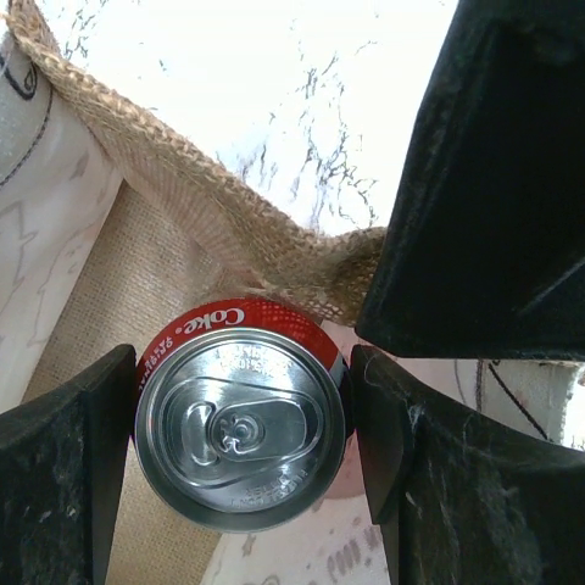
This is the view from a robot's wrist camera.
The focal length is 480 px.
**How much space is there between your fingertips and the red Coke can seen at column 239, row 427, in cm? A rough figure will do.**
3 centimeters

